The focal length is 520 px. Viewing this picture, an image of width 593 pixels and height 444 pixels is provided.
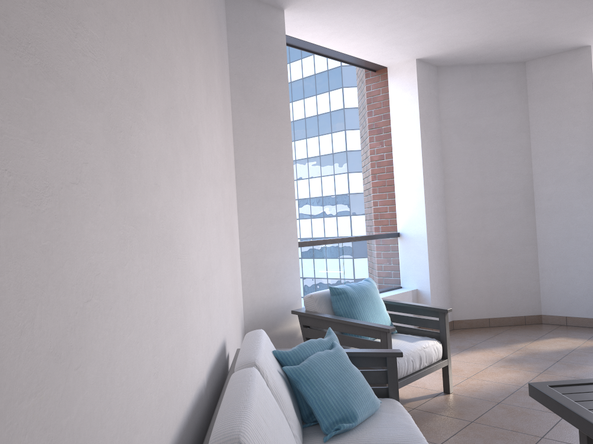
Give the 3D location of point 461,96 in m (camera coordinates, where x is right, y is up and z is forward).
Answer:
(1.82, 1.39, 5.77)

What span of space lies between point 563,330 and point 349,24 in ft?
12.3

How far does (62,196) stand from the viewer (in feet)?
2.31

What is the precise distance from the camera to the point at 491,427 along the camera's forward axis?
3.04 meters

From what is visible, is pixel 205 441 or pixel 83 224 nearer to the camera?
pixel 83 224

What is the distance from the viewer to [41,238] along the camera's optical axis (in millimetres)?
636

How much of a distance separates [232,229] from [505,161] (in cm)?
385

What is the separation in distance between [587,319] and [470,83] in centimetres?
279

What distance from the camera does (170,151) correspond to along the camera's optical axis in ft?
4.74

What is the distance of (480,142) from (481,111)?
0.34 meters

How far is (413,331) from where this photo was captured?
12.7 feet

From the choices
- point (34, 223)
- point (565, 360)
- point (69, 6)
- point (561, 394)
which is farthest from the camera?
point (565, 360)

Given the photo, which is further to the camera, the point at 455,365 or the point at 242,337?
the point at 455,365

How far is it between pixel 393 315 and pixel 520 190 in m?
2.70

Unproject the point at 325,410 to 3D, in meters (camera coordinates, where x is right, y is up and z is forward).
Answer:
(0.11, -0.74, 2.05)

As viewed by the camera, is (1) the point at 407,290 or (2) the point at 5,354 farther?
(1) the point at 407,290

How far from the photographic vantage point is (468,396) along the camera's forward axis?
11.8 ft

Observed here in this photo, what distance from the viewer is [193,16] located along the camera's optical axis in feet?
6.72

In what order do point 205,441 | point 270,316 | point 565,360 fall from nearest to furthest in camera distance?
point 205,441 < point 270,316 < point 565,360

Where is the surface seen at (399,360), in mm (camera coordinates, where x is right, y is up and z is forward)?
(642, -863, 3259)

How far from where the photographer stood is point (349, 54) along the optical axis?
517 centimetres

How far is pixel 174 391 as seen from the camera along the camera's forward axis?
1.31 meters

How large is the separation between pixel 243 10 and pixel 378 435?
2.96m
